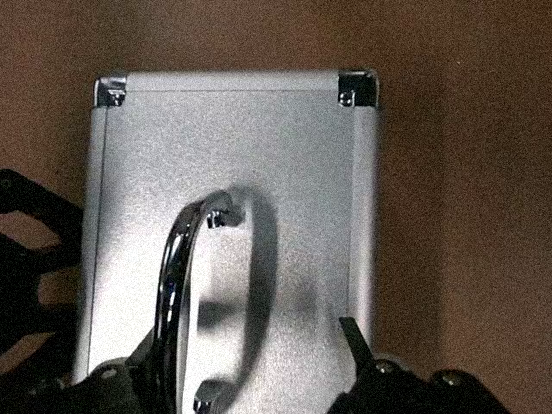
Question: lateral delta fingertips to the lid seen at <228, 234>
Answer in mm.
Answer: 16 mm left.

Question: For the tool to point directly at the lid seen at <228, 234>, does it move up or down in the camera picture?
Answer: Up.

